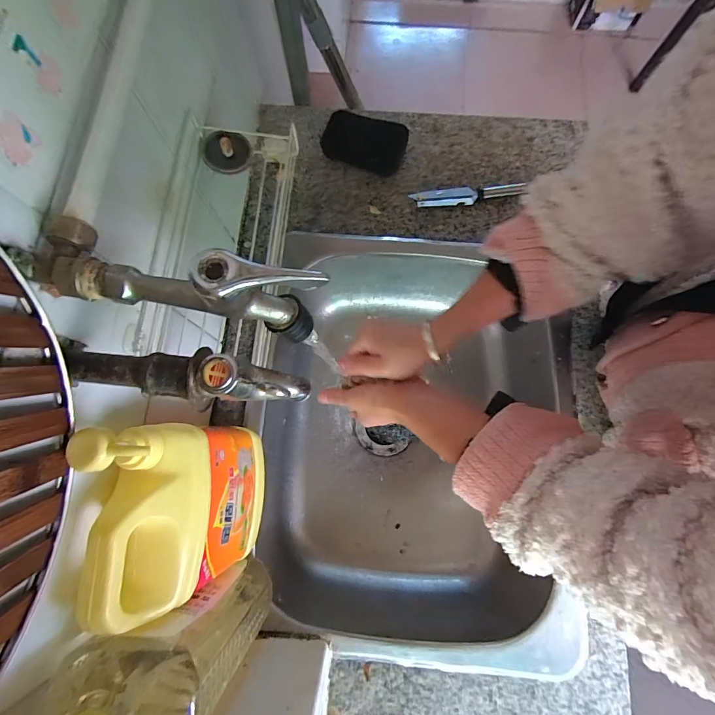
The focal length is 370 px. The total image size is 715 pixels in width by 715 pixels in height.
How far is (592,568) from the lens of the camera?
22.3 cm

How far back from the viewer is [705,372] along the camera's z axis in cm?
29.8

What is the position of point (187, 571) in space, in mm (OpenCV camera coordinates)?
(-139, 176, 302)

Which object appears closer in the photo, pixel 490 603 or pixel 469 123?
pixel 490 603

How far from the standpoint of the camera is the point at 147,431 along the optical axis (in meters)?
0.292

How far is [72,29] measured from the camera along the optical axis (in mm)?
241

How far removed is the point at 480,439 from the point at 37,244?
33.7 centimetres

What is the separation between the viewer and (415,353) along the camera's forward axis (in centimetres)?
37.8

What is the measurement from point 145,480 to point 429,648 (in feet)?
1.254

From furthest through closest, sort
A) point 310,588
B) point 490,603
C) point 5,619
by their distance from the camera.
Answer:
point 310,588 > point 490,603 > point 5,619

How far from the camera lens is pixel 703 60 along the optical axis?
231 mm

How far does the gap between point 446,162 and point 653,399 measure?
442 millimetres

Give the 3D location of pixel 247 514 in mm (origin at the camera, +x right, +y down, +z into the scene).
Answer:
(-120, 172, 402)

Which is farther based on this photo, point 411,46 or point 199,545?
point 411,46

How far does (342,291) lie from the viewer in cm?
65.9

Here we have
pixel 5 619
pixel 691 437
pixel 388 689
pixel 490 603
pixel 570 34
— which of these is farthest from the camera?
pixel 570 34

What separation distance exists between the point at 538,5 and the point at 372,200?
5.824 feet

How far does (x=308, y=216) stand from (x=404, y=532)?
53.0 centimetres

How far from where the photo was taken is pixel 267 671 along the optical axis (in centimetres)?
36.5

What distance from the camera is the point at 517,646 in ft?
1.417

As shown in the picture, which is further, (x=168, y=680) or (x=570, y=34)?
(x=570, y=34)

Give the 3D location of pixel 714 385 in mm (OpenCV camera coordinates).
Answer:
(282, 22, 291)

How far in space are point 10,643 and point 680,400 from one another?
20.07 inches
